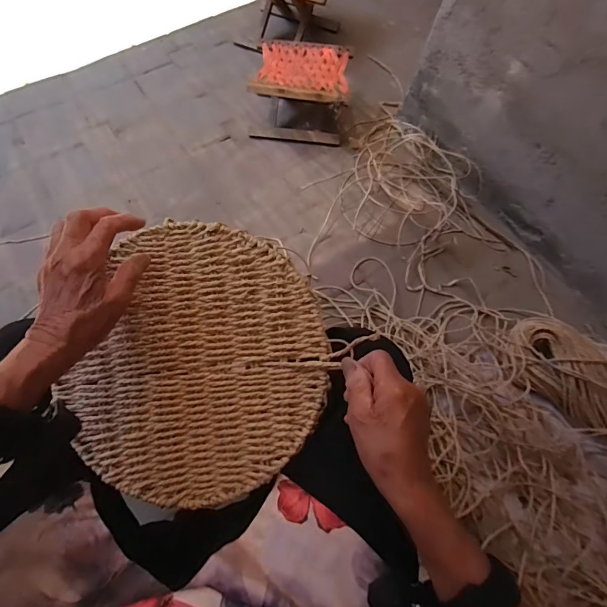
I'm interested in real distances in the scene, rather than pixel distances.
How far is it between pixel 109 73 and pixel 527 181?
134.5cm

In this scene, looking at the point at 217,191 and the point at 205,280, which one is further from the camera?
the point at 217,191

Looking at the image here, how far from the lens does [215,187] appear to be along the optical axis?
111.4 cm

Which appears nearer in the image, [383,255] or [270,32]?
[383,255]

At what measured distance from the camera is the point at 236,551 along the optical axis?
1.197ft

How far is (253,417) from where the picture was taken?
406 mm

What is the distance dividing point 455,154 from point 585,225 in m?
0.377

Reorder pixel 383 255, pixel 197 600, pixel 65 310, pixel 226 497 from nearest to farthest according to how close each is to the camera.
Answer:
pixel 197 600
pixel 65 310
pixel 226 497
pixel 383 255

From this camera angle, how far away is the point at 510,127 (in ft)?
3.327

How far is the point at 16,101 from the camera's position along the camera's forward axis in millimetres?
1135

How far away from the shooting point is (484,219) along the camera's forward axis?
121.9 cm

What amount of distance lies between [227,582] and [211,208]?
91.9cm

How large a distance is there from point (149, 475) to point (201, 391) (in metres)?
0.098

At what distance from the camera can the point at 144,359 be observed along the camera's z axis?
0.397 metres

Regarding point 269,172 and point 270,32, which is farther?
point 270,32

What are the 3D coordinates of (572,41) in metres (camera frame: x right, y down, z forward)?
(0.526, -0.524, 0.812)

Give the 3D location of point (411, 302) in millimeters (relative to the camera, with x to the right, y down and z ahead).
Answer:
(267, -7, 1047)

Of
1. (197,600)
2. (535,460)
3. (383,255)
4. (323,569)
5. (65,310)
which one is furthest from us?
(383,255)

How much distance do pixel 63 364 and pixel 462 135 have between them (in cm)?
115.8

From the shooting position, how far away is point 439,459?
83.6 cm

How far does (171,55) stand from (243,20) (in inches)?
12.79

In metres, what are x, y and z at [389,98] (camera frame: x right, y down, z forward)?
(0.290, -0.718, 1.361)

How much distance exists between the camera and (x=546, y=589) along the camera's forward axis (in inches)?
32.14
